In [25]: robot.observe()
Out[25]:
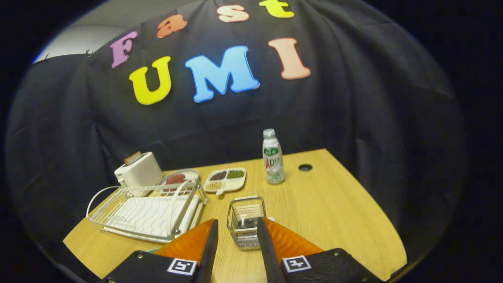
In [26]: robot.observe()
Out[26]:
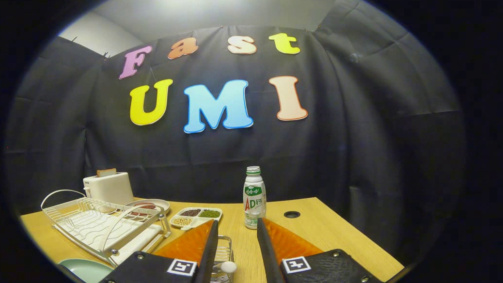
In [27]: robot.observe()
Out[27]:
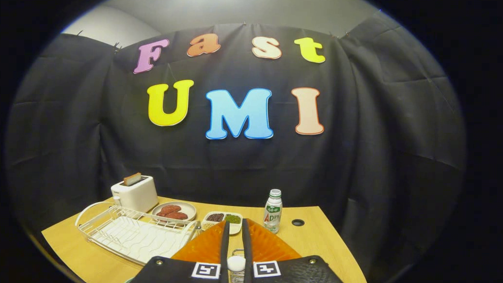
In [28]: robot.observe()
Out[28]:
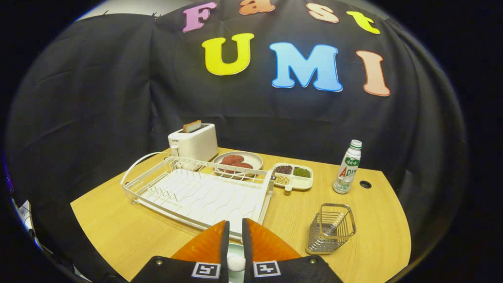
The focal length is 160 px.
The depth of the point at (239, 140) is 89.8 centimeters.
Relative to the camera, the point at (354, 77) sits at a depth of 61.2 centimeters.
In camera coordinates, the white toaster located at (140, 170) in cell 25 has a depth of 54.6 centimeters.
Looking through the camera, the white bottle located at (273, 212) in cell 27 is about 45.8 centimeters away.
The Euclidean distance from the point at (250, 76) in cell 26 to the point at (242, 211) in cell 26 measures 76.8 centimeters.
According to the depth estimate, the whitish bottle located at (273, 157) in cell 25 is 47.8 centimeters from the camera.
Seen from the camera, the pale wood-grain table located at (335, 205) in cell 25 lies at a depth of 34.8 centimeters.
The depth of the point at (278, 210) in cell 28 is 38.8 centimeters.
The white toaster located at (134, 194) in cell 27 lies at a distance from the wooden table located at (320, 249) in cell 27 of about 73.9 centimeters.
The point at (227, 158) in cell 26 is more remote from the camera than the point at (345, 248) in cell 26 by 53.2 centimeters.
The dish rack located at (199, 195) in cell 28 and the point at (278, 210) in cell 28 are 23.7 centimeters apart.
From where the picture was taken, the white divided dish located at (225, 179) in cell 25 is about 58.5 centimeters away.
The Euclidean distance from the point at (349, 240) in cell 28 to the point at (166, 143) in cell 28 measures 109.0 centimeters.
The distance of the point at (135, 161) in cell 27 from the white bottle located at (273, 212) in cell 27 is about 88.8 centimeters.
